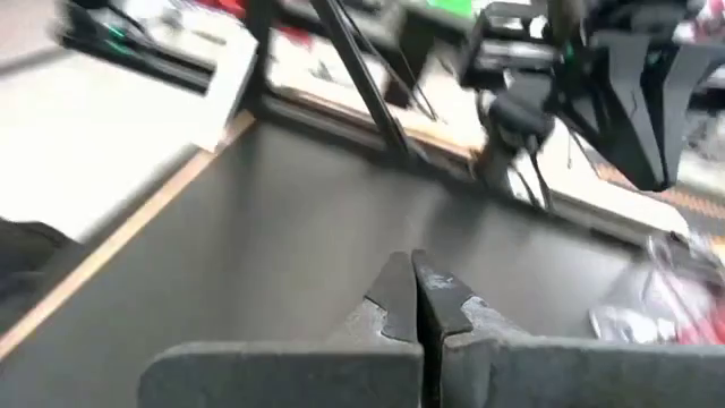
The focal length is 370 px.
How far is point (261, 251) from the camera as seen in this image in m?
0.341

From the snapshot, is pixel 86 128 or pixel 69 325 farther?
pixel 86 128

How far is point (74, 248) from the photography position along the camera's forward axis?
28.9 centimetres

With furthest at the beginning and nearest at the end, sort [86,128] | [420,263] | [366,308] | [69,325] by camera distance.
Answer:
[86,128]
[69,325]
[420,263]
[366,308]

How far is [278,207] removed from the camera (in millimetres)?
390

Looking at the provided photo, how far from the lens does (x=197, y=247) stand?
32.3cm

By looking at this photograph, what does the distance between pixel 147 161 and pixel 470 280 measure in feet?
1.203

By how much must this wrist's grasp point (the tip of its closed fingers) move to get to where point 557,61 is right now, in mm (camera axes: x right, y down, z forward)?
(98, -99, 95)

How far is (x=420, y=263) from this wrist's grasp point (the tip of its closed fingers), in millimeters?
15

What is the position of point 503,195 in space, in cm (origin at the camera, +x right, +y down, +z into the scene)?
(20.8, -1.5, 54.8)

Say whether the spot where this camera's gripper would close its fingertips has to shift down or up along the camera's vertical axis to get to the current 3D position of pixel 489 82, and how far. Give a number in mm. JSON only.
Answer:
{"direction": "up", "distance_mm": 96}

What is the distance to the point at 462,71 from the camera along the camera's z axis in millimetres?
226

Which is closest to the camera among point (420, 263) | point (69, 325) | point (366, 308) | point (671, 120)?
point (366, 308)

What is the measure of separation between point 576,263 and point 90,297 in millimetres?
517

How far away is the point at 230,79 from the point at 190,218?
20.6 centimetres

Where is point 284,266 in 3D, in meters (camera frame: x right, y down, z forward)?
(-0.073, 0.056, 0.336)

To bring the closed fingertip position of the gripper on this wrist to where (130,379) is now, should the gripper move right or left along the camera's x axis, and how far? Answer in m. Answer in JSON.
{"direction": "left", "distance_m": 0.033}

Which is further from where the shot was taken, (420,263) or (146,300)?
(146,300)

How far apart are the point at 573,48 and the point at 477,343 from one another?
199 millimetres

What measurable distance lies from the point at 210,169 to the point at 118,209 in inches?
3.96

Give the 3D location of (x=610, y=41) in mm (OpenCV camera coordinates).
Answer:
(127, -85, 188)

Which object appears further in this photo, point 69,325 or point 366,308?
point 69,325

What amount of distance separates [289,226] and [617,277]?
1.392 feet

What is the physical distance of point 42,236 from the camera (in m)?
0.290

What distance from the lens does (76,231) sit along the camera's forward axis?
30.1cm

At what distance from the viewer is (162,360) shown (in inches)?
1.34

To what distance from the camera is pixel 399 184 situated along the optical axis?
0.489 metres
